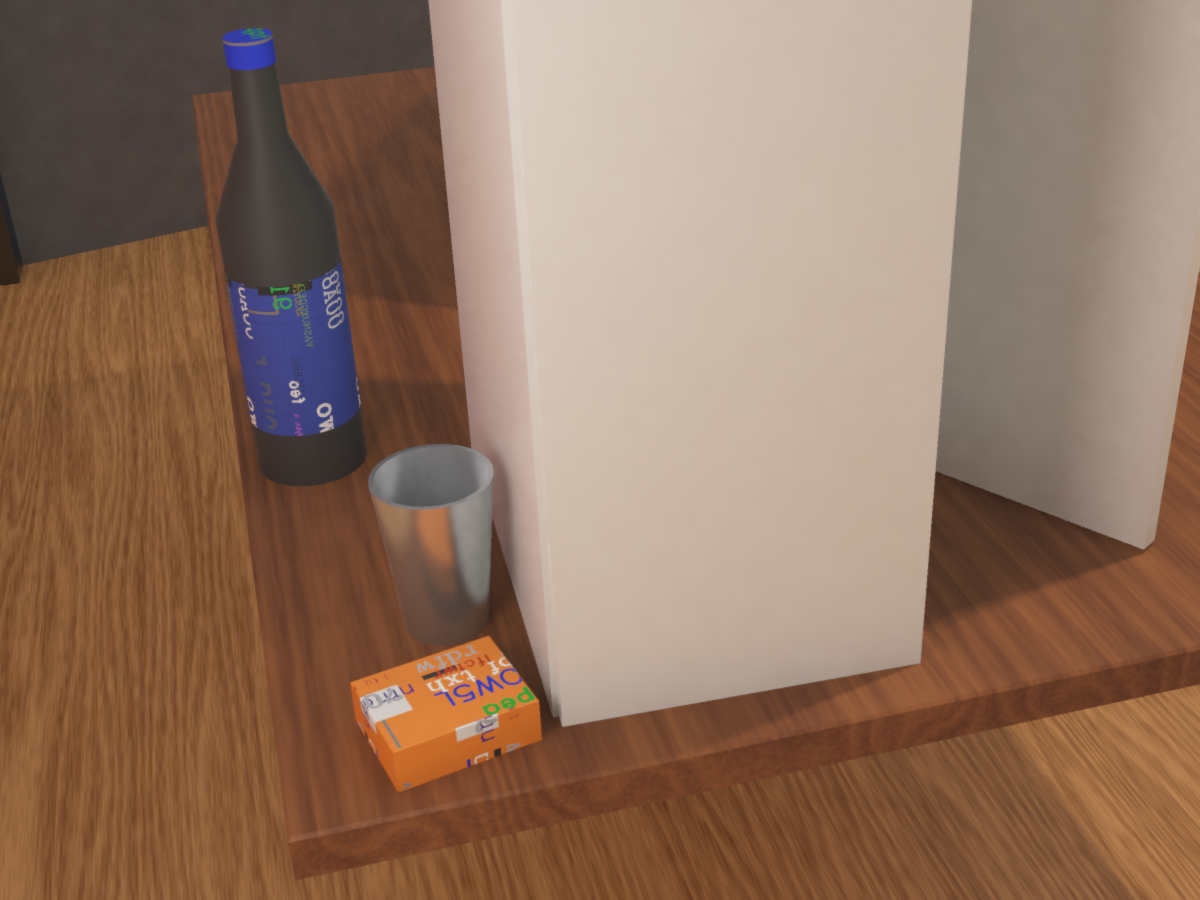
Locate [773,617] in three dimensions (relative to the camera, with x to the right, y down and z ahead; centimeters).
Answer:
(9.4, 9.0, 85.4)

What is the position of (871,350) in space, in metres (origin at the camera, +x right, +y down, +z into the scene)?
(0.134, -0.049, 0.784)

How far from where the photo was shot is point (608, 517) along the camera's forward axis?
79.8 cm

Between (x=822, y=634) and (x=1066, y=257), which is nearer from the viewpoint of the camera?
(x=822, y=634)

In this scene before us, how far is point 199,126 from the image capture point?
69.08 inches

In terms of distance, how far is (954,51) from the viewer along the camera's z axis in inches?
28.13

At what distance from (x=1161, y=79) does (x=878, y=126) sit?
0.713 feet

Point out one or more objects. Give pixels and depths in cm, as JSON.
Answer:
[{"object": "cup", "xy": [437, 538], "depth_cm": 87.7}]

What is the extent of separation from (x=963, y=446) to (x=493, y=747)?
39.2cm

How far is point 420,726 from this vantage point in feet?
2.69

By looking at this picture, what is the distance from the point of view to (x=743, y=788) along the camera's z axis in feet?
5.74

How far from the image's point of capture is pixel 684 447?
0.79 m

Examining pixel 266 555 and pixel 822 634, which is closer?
pixel 822 634

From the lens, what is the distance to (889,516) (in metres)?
0.84

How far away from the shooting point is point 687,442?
78.7 centimetres

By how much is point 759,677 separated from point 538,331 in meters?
0.25

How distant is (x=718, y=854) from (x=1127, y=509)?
819mm

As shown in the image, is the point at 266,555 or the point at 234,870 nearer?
the point at 266,555
